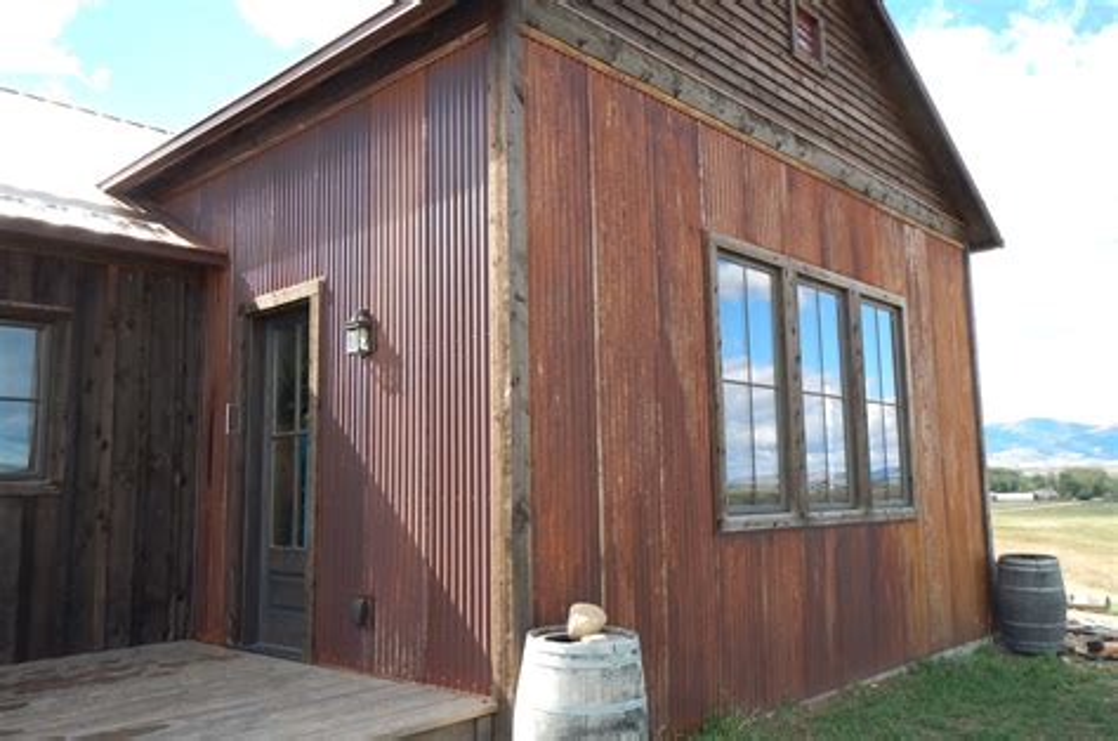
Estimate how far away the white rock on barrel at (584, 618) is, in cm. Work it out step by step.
Edge pixels: (566, 621), (607, 621)
True size ≈ 16.3 cm
Size in the image = 607 - 566 = 41 px
Focal length ≈ 900 px
Depth = focal length * true size / size in the image = 900 * 16.3 / 41 = 357.8 cm
